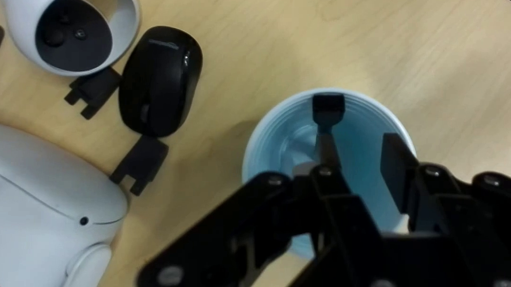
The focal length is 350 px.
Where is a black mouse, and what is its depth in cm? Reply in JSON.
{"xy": [161, 70], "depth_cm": 28.7}
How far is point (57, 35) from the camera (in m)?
0.27
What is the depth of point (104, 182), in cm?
28.6
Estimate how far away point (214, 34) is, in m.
0.32
